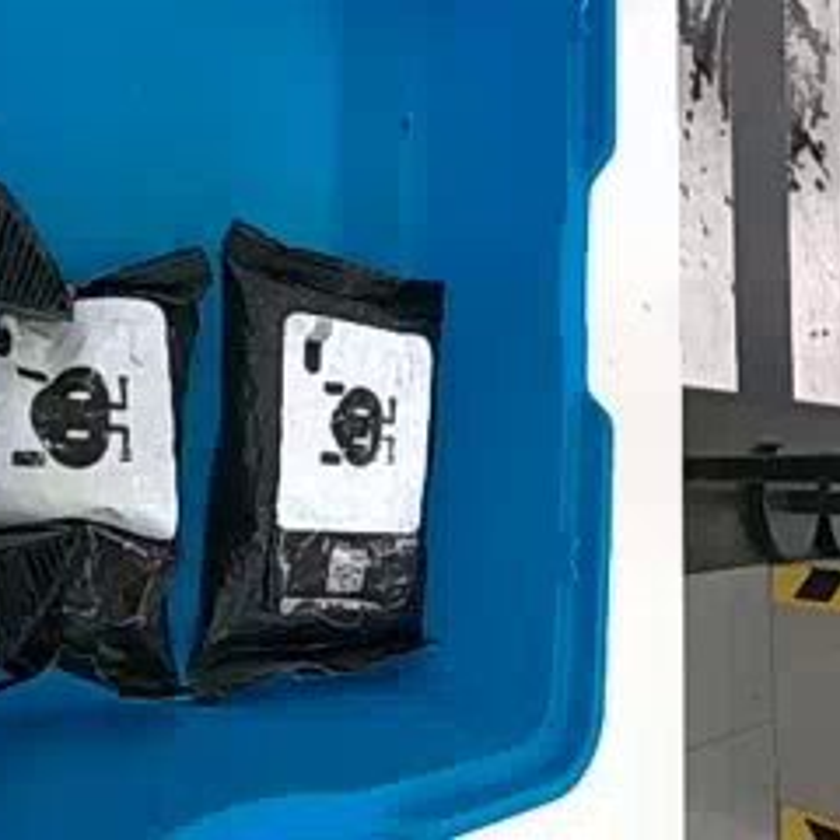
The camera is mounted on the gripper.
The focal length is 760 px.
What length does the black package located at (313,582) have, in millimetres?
125
